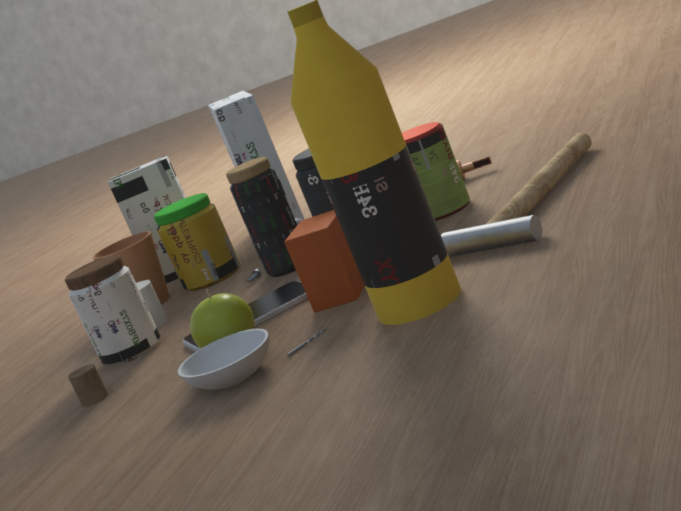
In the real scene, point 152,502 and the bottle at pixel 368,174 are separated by 1 foot, point to point.
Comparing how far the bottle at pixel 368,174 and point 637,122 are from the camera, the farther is point 637,122.
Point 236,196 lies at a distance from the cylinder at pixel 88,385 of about 1 foot.
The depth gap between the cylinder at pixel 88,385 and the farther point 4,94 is 12 feet.
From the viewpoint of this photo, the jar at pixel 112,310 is 4 feet away.
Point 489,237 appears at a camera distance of 4 feet.
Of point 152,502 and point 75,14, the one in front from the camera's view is point 152,502.
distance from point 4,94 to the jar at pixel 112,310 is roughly 13 feet
